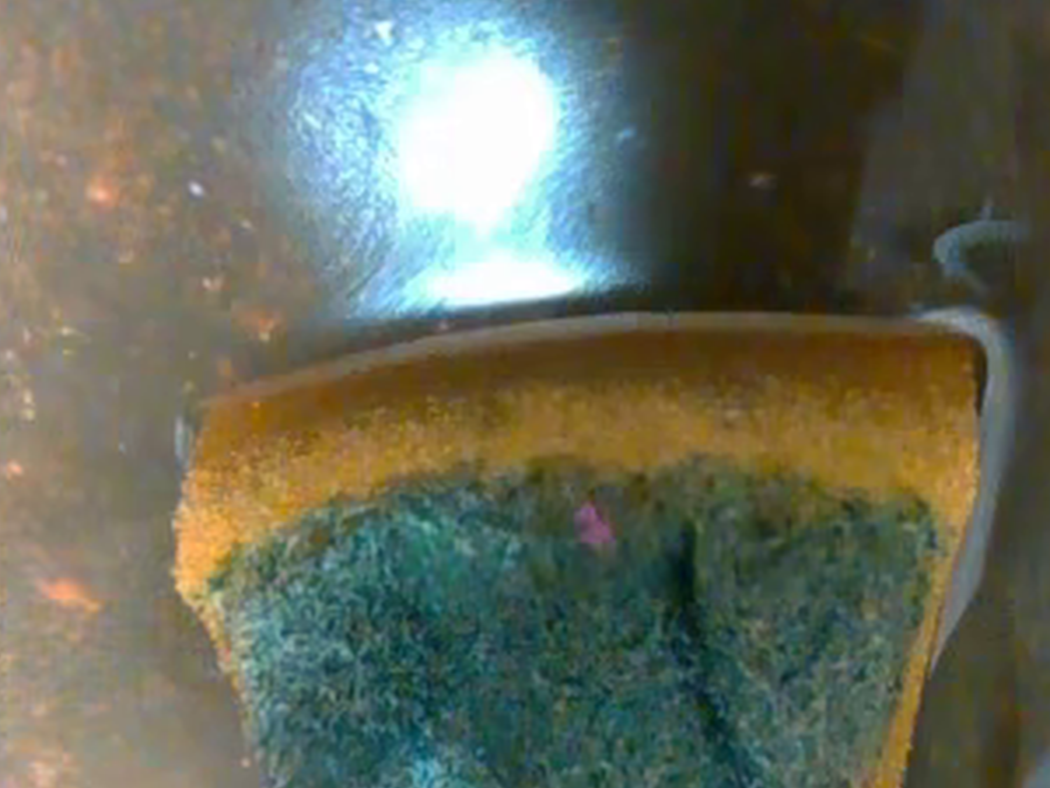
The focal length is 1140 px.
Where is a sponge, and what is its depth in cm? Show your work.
Pixel: (565, 555)
Endpoints: (239, 693), (918, 693)
Span in pixels = 918 - 239 = 679 px
Actual span: about 4.4 cm
Distance = focal length * actual span / span in pixels = 1140 * 4.4 / 679 = 7.4 cm
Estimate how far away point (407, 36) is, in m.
0.078
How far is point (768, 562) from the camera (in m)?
0.072
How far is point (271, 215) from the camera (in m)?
0.083
